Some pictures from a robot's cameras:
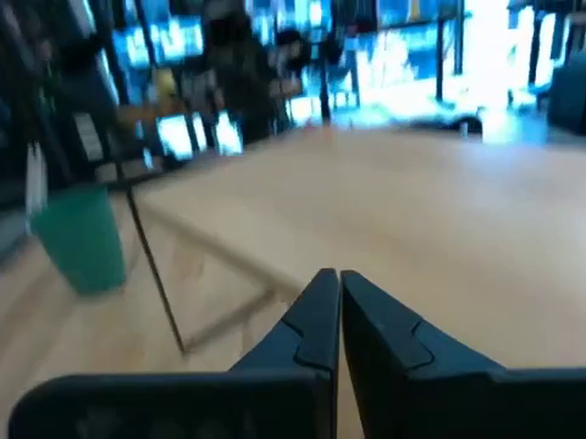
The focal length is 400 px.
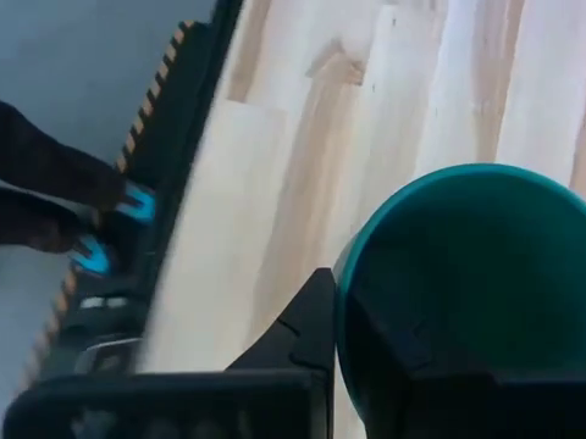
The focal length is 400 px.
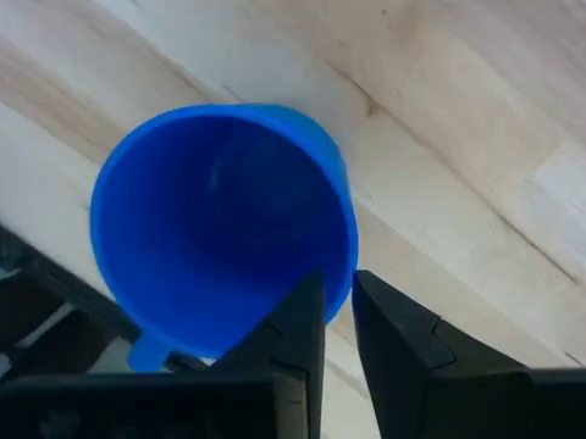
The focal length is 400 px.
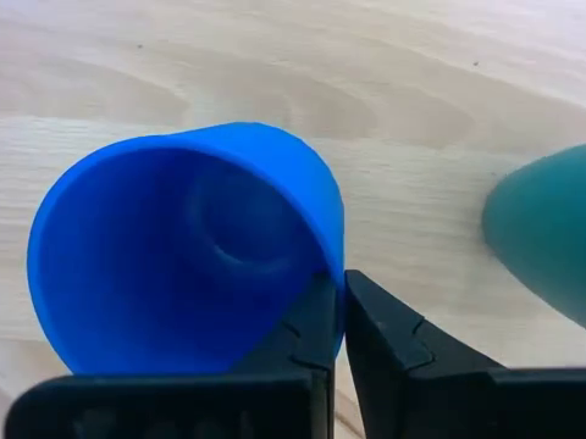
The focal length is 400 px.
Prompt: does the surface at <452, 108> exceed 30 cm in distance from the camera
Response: no

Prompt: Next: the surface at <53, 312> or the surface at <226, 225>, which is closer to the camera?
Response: surface at <53, 312>

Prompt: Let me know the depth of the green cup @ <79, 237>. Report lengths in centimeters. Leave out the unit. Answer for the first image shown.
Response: 40.0

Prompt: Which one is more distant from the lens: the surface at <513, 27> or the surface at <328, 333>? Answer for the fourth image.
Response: surface at <513, 27>

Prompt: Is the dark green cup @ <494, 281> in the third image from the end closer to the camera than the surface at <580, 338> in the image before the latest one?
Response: yes

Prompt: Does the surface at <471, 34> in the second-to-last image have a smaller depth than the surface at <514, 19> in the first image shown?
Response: yes

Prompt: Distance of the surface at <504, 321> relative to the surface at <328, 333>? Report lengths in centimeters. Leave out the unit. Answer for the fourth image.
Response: 17.5

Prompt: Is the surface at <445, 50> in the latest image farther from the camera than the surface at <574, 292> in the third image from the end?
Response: yes

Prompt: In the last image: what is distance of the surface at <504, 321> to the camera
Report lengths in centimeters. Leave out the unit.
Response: 20.4

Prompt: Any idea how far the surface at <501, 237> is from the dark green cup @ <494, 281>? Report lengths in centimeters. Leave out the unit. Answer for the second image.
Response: 1.8

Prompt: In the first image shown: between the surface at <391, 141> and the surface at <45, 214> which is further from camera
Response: surface at <45, 214>

